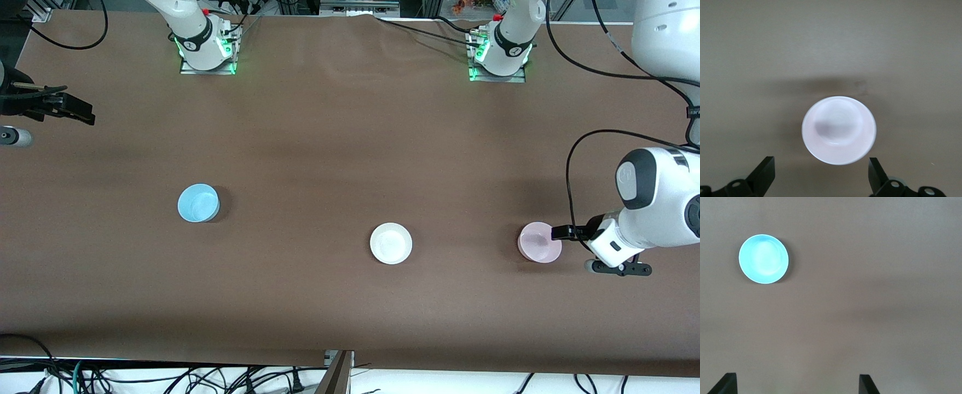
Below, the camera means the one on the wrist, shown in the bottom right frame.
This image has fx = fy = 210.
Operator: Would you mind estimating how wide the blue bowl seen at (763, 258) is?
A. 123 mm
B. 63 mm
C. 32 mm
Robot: A
